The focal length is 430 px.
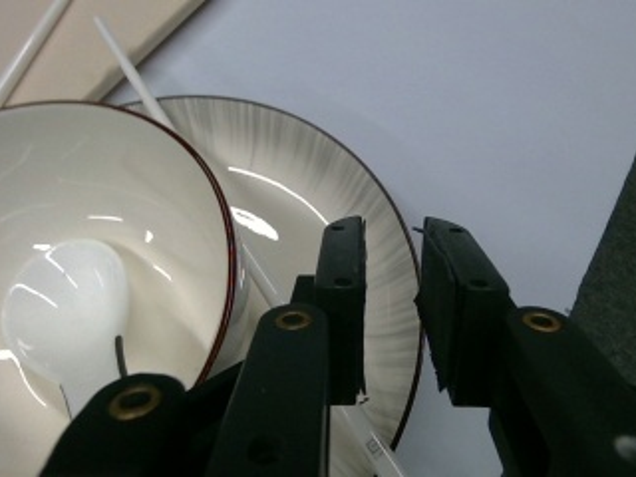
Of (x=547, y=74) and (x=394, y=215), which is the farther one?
(x=547, y=74)

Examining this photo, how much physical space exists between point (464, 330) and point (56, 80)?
0.247 metres

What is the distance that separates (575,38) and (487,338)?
241mm

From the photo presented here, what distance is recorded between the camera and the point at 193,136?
19.5cm

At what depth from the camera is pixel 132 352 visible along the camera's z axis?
6.66 inches

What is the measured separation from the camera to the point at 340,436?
14.6 cm

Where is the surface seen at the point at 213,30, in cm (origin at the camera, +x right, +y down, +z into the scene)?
(-5.8, -11.6, 24.6)

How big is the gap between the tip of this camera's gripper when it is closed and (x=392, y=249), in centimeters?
5.1

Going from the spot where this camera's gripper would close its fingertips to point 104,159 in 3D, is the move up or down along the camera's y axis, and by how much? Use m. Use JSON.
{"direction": "up", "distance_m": 0.032}

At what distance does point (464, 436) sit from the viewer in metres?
0.161

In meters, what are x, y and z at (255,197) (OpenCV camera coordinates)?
(-0.027, -0.018, 0.193)

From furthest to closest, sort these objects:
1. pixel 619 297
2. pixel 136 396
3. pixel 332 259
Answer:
pixel 619 297
pixel 332 259
pixel 136 396

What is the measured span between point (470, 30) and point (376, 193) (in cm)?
14.1

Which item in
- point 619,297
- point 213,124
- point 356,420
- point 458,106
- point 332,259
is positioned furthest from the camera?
point 619,297

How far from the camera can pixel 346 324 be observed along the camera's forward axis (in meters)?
0.078

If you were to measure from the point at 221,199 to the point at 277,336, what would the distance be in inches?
2.27

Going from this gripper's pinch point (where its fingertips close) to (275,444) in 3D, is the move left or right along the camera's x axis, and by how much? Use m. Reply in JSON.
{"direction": "left", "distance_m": 0.023}

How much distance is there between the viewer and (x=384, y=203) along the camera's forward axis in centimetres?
16.4

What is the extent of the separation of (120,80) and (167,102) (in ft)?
0.208

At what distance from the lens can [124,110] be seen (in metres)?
0.132

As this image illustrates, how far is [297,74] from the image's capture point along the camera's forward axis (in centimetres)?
23.2

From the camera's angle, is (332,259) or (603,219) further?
(603,219)

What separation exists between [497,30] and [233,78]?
15.2 cm

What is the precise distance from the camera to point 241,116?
18.8cm

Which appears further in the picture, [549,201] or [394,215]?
[549,201]

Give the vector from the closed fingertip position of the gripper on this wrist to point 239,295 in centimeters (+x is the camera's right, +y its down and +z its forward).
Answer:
(-3.9, 0.8, 0.3)

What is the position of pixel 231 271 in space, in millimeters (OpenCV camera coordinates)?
(-21, 8, 109)
